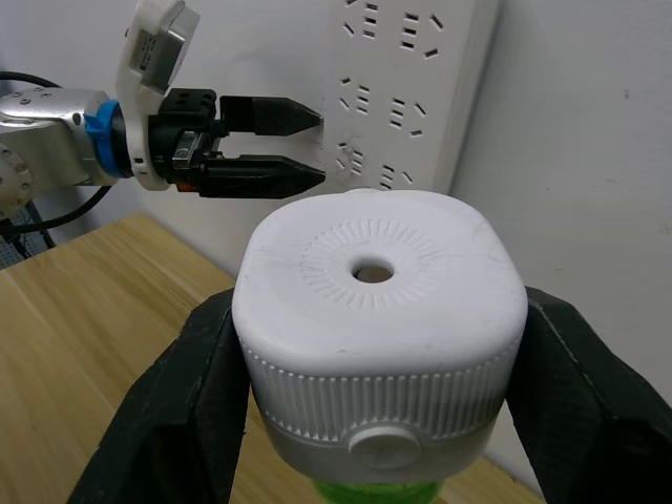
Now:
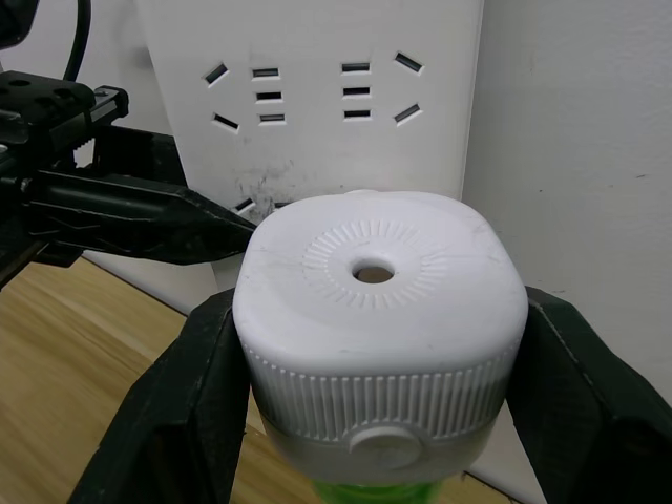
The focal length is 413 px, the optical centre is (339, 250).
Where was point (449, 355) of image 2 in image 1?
moved
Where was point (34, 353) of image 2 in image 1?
[133, 303]
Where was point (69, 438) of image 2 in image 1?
hidden
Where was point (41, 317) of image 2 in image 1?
[142, 277]
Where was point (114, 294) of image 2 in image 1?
[201, 269]
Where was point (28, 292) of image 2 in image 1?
[134, 257]
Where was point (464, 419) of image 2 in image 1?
on the gripper
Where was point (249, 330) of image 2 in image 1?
on the gripper
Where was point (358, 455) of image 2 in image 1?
on the gripper
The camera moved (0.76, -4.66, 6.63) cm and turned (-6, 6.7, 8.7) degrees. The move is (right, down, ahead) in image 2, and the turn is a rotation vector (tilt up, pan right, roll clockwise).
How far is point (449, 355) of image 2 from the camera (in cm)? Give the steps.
In image 1: it moved, so can't triangulate
Estimated depth ~ 6.6 cm
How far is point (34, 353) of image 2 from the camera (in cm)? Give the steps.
In image 1: (133, 303)
Lens distortion: too large to triangulate
Estimated depth ~ 40.1 cm
